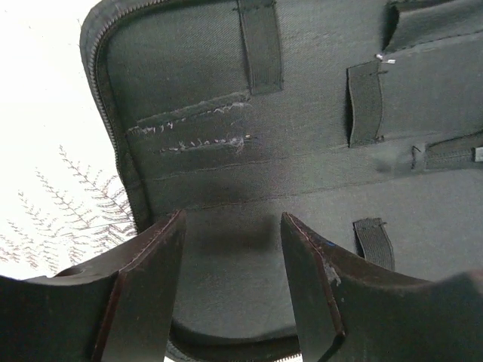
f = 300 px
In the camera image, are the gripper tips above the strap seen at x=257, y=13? no
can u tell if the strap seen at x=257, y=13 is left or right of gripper right
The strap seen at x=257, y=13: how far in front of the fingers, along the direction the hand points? 6.2cm
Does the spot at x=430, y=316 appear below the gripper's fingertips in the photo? yes
